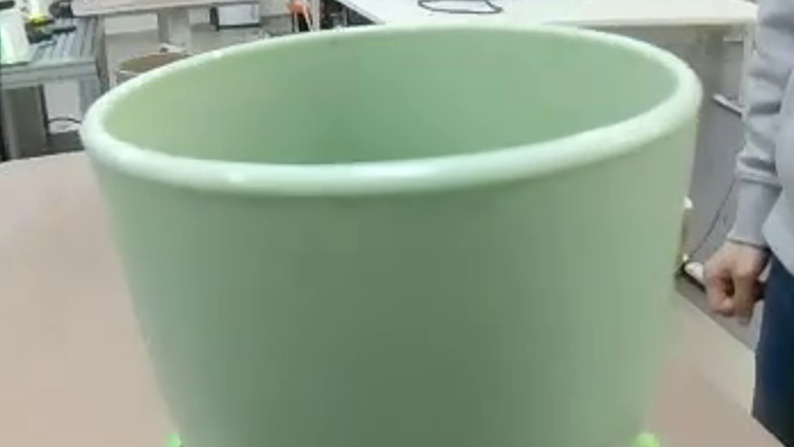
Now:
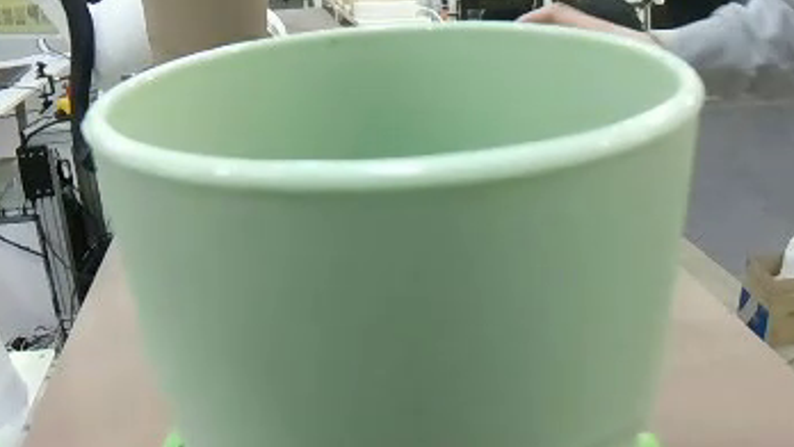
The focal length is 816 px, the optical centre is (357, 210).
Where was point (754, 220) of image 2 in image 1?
hidden
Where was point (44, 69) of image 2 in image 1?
out of view
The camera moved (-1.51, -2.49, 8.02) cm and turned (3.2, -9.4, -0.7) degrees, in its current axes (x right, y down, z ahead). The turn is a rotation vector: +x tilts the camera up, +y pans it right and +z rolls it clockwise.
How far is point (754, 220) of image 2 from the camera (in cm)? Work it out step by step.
Same point in image 1: hidden, so can't triangulate
Depth ≈ 315.2 cm
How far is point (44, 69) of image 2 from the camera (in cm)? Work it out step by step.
Same point in image 1: out of view, so can't triangulate
Depth ≈ 285.7 cm
